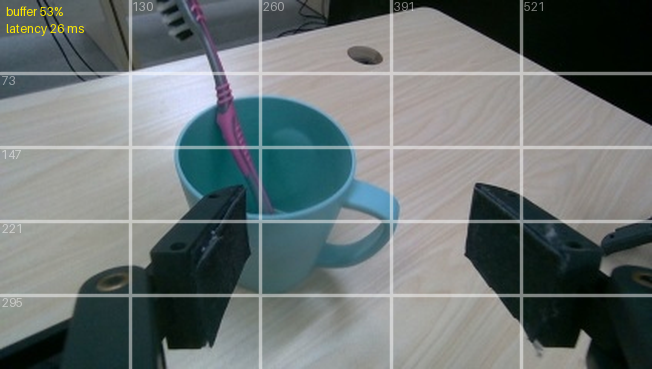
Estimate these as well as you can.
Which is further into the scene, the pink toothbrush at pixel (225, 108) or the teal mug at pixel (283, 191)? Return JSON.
{"estimate": "teal mug"}
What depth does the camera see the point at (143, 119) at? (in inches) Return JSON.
{"estimate_in": 12.0}
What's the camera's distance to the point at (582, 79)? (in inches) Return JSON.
{"estimate_in": 31.6}
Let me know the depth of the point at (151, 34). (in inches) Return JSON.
{"estimate_in": 61.9}
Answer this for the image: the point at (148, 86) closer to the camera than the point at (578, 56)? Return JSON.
{"estimate": true}
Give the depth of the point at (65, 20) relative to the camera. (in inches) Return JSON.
{"estimate_in": 42.8}
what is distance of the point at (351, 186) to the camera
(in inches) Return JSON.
{"estimate_in": 6.6}
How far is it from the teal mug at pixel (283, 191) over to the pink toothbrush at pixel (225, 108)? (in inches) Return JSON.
{"estimate_in": 3.3}
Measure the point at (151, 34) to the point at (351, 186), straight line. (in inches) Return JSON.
{"estimate_in": 70.3}
